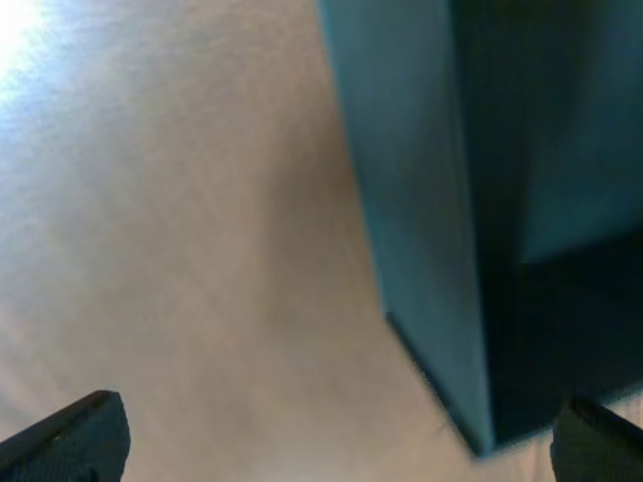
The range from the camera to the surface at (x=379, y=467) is 25.4 cm.
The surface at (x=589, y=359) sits 15.5 cm from the camera.
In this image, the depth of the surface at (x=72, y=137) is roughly 15.4 cm.
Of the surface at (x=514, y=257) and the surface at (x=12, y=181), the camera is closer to the surface at (x=12, y=181).
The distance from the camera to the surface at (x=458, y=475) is 27.2 cm.
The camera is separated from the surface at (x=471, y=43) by 16.7 cm.
